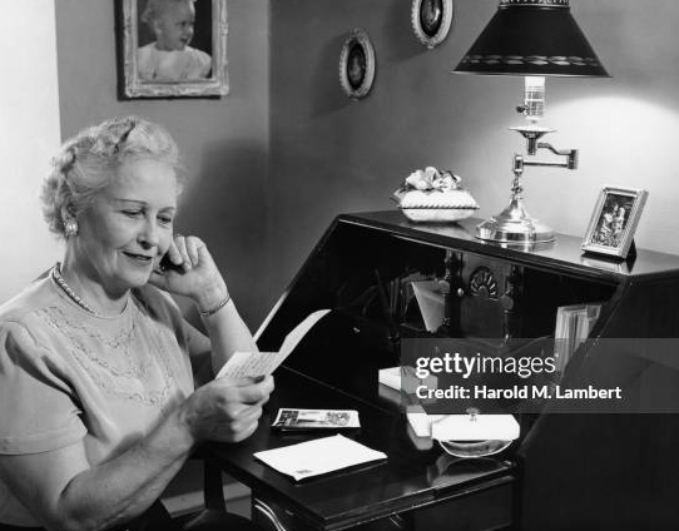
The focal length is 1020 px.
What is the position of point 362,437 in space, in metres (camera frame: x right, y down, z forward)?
(0.05, 0.37, 2.16)

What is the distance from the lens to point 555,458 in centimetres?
203

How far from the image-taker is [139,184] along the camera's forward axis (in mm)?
2065

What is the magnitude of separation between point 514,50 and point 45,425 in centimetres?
124

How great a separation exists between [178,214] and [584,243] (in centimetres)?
181

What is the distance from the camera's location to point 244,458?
2047 mm

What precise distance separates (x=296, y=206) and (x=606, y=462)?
1890 mm

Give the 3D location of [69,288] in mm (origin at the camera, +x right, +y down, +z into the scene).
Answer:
(-552, 47, 2074)

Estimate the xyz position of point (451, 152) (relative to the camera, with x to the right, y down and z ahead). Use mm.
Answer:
(329, -333, 2987)

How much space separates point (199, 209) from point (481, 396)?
1718 millimetres

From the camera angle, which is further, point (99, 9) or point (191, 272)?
point (99, 9)

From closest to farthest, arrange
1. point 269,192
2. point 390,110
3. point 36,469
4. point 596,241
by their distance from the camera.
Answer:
point 36,469
point 596,241
point 390,110
point 269,192

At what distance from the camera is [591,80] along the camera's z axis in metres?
2.53

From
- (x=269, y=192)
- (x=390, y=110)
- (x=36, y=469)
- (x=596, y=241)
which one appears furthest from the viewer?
(x=269, y=192)

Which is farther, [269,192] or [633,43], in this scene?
[269,192]

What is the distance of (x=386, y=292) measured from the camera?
2821 millimetres

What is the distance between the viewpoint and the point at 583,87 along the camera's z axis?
100 inches

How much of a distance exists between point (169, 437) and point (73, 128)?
1.72m

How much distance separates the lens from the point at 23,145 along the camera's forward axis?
332 centimetres

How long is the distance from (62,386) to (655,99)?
1469 mm

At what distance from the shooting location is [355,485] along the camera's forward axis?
1.90m

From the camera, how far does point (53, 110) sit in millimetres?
3311

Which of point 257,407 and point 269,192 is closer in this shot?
point 257,407
